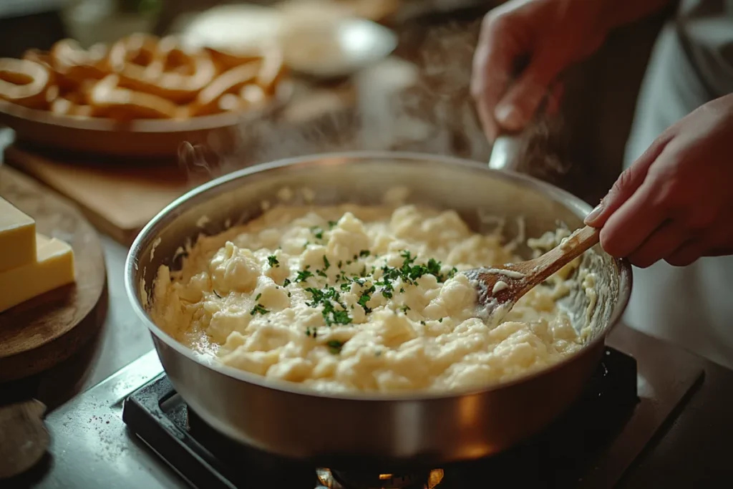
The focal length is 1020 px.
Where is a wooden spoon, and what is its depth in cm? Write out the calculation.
Position in the image: (526, 273)
Endpoints: (479, 299), (600, 232)
Span in the image = √((600 − 479)² + (299 − 232)²) = 138 px
True span ≈ 8.3 cm
Distance from the camera = focal length × true span ÷ span in the image = 1020 × 8.3 ÷ 138 = 61.3 cm
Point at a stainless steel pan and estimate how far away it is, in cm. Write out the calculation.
Position in the image: (371, 412)
Endpoints: (136, 309), (609, 328)
Span in the image = √((609 − 136)² + (328 − 309)²) = 473 px
True span ≈ 24.2 cm
Distance from the camera = focal length × true span ÷ span in the image = 1020 × 24.2 ÷ 473 = 52.2 cm
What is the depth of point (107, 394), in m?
0.620
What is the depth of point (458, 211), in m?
0.752
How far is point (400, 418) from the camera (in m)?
0.495
